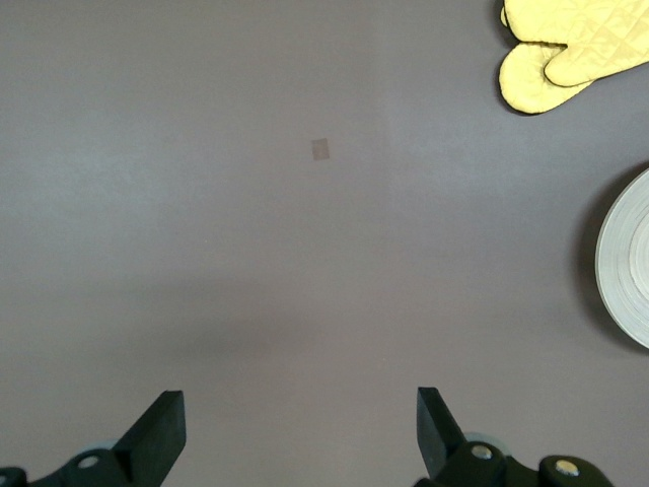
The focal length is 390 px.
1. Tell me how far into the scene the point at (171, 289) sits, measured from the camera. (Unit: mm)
Roughly 601 mm from the viewpoint.
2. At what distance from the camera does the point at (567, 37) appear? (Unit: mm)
523 mm.
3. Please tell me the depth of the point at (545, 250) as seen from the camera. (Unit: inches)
22.7 in from the camera.
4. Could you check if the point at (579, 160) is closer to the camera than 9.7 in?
no
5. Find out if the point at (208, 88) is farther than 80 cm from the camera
no
